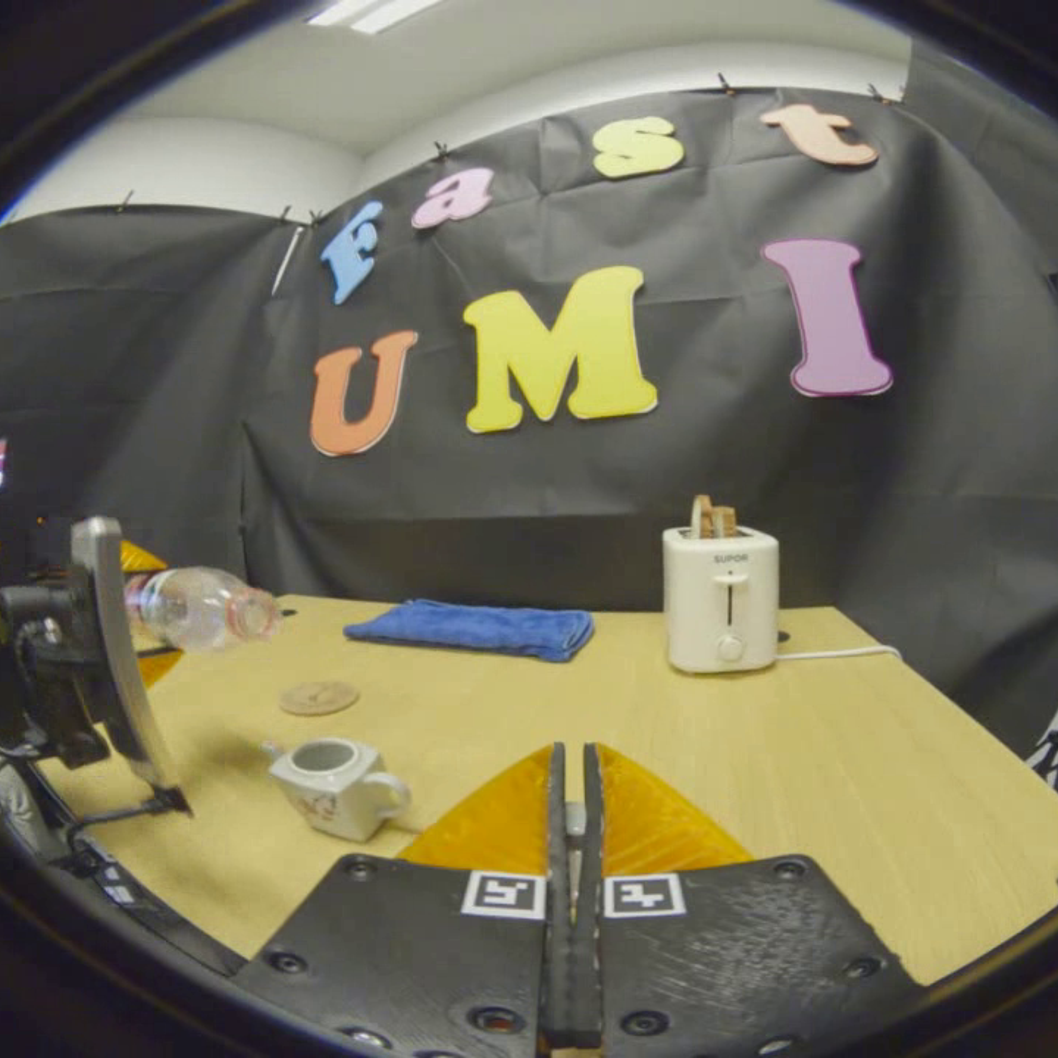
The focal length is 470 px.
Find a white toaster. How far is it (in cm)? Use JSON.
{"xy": [717, 567], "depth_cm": 47.1}
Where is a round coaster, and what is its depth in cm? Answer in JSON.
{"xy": [313, 700], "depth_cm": 41.6}
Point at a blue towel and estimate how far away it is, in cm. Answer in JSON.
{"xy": [541, 634], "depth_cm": 61.4}
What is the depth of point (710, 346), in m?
0.64
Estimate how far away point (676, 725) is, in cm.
38.4
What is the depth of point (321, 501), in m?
0.95
